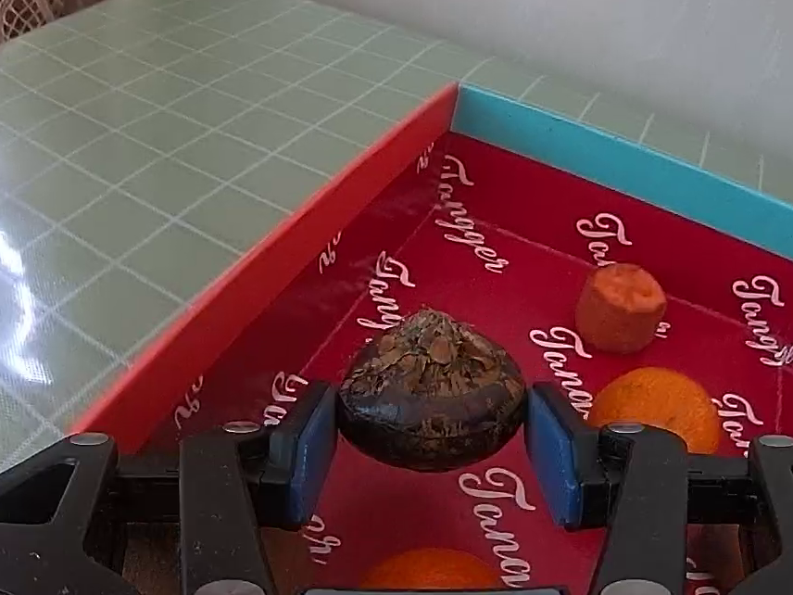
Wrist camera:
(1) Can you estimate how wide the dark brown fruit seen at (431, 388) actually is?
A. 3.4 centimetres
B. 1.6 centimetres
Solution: A
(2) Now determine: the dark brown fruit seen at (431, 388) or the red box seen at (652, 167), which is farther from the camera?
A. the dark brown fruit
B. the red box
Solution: B
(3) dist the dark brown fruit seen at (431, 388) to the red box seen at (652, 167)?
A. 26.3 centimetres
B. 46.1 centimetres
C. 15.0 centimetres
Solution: C
